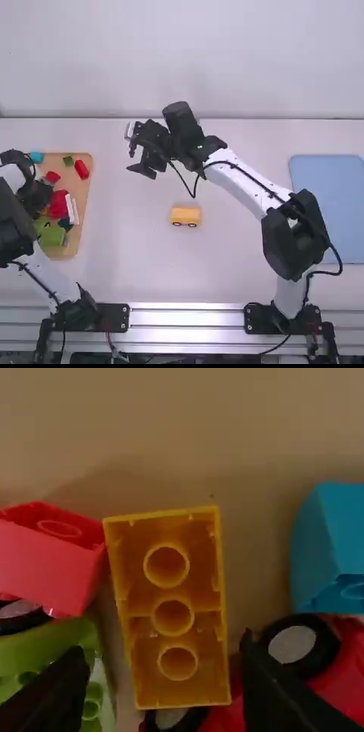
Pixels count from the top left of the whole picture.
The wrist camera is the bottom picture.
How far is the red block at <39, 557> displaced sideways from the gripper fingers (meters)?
0.033m to the left.
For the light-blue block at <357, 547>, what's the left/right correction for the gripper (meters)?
0.051m to the right.
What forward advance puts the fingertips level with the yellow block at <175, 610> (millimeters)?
6mm.
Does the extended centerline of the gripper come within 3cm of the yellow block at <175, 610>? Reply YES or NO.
YES.
